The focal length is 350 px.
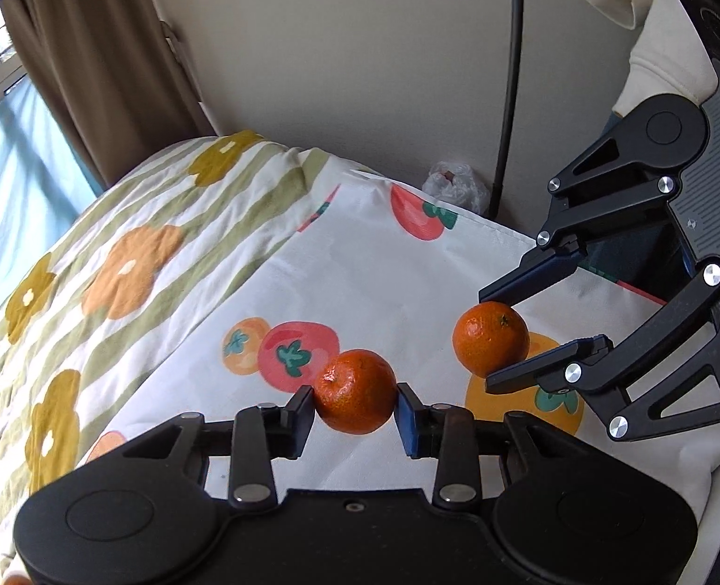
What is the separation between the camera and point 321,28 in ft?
2.13

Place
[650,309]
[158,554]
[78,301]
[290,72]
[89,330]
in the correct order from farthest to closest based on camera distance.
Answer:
[290,72] → [78,301] → [89,330] → [650,309] → [158,554]

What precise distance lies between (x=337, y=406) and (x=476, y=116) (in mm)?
697

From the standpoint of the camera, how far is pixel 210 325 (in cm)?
27.4

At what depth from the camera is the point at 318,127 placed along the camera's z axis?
3.055 ft

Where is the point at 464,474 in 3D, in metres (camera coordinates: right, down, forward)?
(0.023, 0.040, 0.067)

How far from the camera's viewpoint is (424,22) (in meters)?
0.52

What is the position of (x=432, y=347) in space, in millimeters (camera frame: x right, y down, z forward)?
(49, 37, 230)

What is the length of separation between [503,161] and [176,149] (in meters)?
1.03

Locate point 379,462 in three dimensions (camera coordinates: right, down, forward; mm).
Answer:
(12, 100, 189)

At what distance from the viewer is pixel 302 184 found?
0.67 m

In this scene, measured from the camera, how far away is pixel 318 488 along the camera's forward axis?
7.20 inches

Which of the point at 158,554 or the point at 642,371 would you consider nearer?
the point at 158,554

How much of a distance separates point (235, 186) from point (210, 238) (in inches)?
5.91

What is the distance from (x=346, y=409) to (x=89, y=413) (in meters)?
0.54

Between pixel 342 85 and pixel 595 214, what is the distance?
2.702ft

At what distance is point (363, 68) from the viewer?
2.274 ft

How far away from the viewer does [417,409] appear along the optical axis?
0.386 ft

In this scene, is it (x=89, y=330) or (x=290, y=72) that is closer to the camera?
(x=89, y=330)

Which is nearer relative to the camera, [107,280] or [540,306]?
[540,306]

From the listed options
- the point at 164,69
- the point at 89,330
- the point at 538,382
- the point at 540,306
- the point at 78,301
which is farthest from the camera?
the point at 164,69

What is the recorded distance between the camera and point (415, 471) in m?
0.18

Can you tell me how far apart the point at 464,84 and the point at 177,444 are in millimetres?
741
